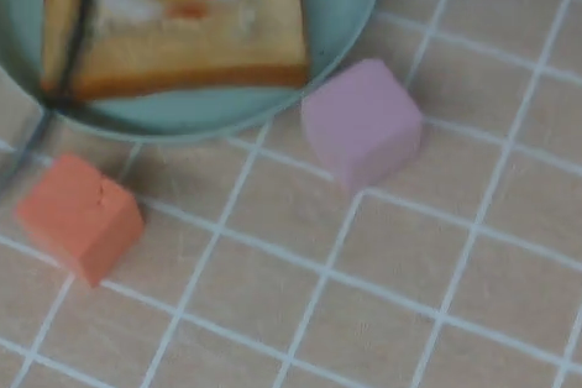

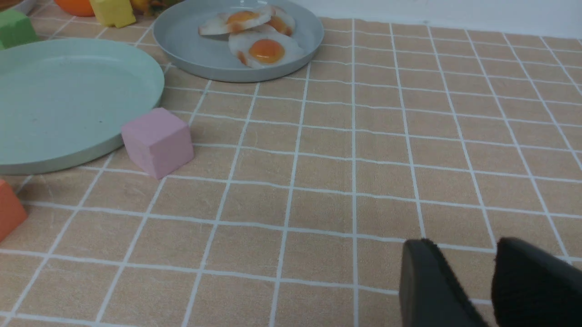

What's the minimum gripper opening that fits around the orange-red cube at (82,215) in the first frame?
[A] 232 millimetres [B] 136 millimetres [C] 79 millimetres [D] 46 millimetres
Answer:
D
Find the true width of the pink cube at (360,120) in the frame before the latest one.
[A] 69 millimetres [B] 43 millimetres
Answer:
B
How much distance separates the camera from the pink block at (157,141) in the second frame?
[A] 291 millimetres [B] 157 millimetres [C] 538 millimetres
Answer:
A
